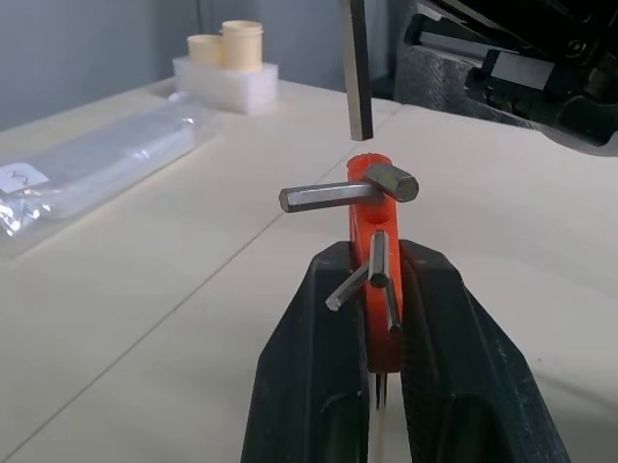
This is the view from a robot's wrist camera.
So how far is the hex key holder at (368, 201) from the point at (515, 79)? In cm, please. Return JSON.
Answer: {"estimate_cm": 6.1}
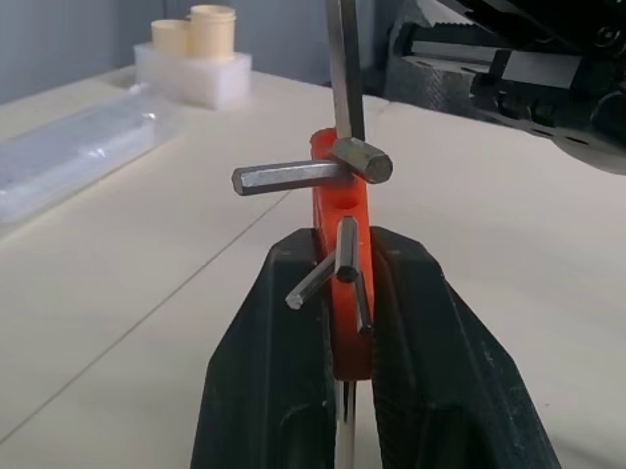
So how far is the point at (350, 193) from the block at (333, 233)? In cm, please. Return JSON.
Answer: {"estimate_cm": 0.8}
